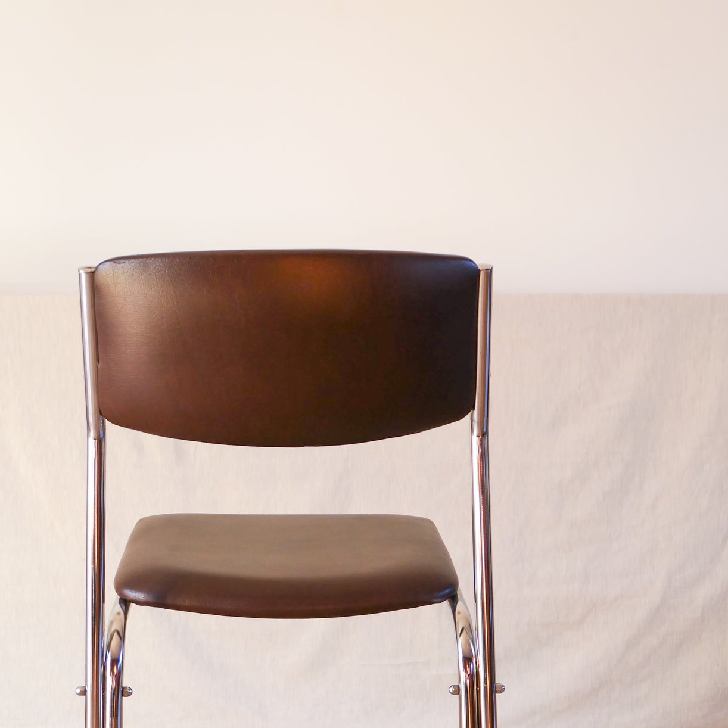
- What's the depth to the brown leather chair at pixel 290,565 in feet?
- 5.6ft
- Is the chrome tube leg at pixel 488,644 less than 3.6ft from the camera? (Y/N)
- N
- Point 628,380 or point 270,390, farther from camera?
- point 628,380
